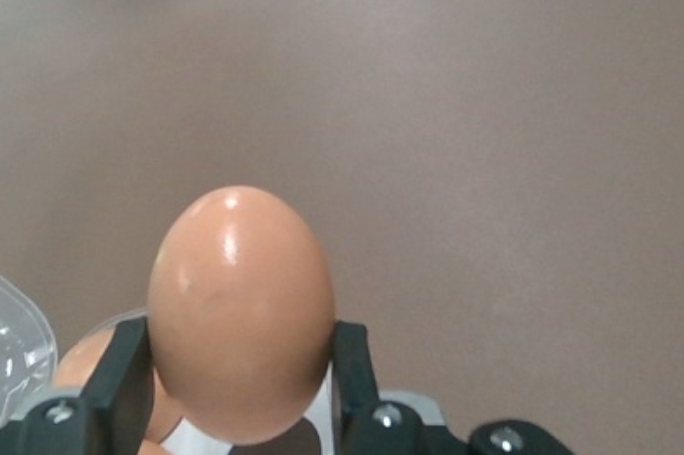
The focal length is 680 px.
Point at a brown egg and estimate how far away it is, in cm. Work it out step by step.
Location: (241, 312)
Edges: (240, 187), (240, 443)
Span in the image = 443 - 187 = 256 px
True span ≈ 5.7 cm
Distance from the camera = focal length · true span / span in the image = 680 · 5.7 / 256 = 15.1 cm
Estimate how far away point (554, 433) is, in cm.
20.6
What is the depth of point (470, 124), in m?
0.35
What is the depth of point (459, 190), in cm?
31.4
